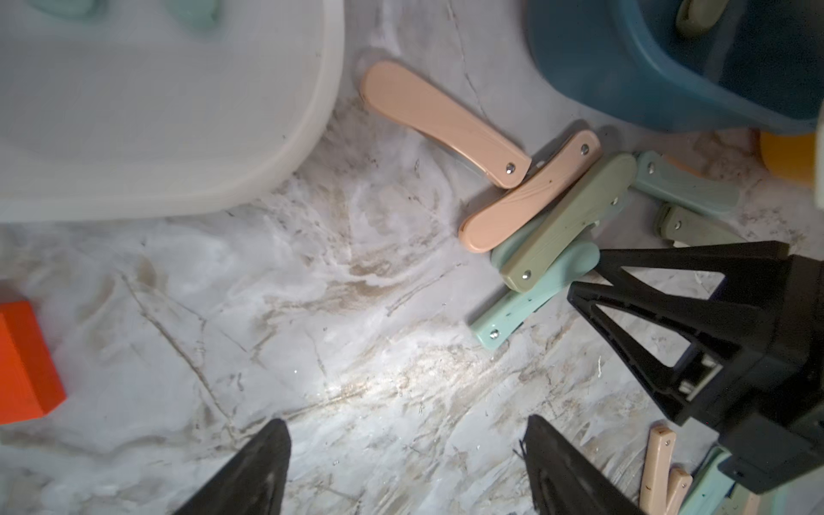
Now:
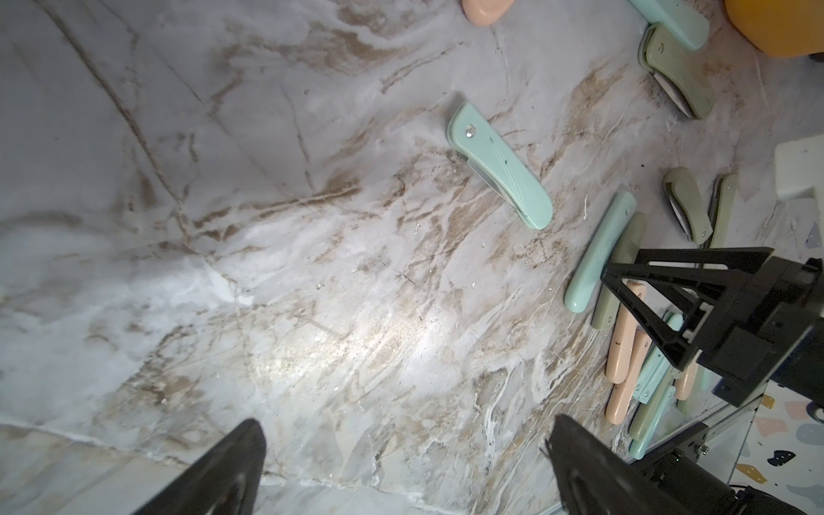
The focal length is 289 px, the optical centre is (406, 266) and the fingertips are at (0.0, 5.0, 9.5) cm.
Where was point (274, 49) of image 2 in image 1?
[299, 307]
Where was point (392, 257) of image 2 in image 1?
[398, 434]
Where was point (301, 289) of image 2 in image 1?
[320, 466]
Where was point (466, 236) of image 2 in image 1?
[469, 409]
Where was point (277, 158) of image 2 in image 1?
[301, 378]
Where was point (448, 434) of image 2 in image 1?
out of view
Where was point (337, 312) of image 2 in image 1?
[350, 480]
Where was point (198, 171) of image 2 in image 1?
[243, 396]
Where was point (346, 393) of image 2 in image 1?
out of view
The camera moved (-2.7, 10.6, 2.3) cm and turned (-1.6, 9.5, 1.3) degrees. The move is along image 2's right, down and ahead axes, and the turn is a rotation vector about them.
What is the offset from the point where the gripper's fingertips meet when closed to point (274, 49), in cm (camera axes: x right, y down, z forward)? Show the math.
Same point in image 1: (299, 307)
Lens distortion: small
With the camera's turn undone = (299, 307) rotated by (1.6, -9.5, -1.3) degrees = (242, 305)
Parallax in y = 305 - 49 = 256 px
Pixels from centre = 305 - 266 = 39 px
Depth = (focal length * move down - pixels from centre * move ahead) / parallax = (289 * 10.6 - 39 * 2.3) / 256 = (3063.4 - 89.7) / 256 = 2973.7 / 256 = 11.6 cm
Right of the camera: about -5.3 cm
Down from the camera: about -8.2 cm
From the fingertips = (right, down, depth) - fingertips = (-5.3, -8.2, 11.6) - (0.0, 5.0, 9.5) = (-5.3, -13.2, 2.1) cm
Between the fingers? no
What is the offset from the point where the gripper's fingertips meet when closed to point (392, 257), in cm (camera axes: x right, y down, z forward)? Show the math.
Same point in image 1: (398, 434)
Lens distortion: small, but non-square pixels can throw off triangulation
Depth: about 17.1 cm
Right of the camera = (x - centre x) * depth / focal length = (392 - 406) * 17.1 / 289 = -0.8 cm
Down from the camera = (y - centre y) * depth / focal length = (257 - 266) * 17.1 / 289 = -0.5 cm
From the fingertips = (right, down, depth) - fingertips = (-0.8, -0.5, 17.1) - (0.0, 5.0, 9.5) = (-0.8, -5.5, 7.6) cm
Between the fingers? no
